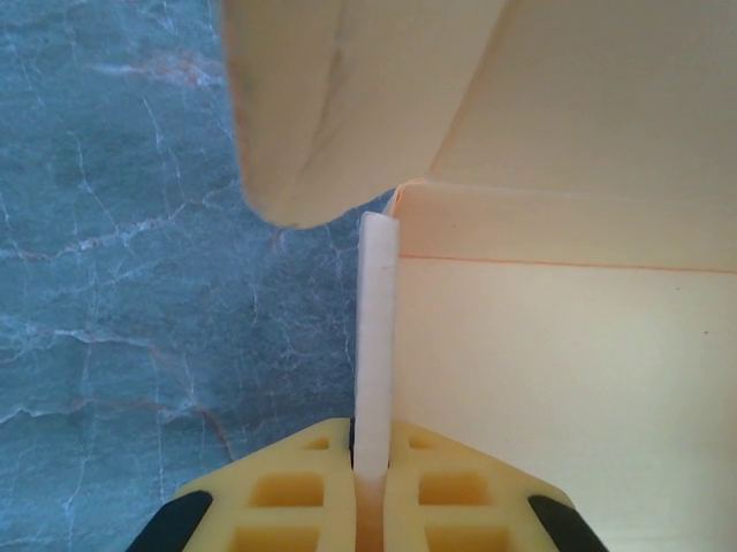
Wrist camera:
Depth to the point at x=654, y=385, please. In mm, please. It's 114 mm away.
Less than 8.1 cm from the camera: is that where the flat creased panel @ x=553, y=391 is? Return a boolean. False
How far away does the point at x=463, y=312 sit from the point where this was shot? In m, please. Depth: 0.112 m.
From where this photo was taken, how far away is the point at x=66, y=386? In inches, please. 4.8 in from the camera.
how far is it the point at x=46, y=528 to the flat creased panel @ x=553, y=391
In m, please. Looks like 0.135 m.
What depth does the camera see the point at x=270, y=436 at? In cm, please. Its depth is about 13.2 cm.
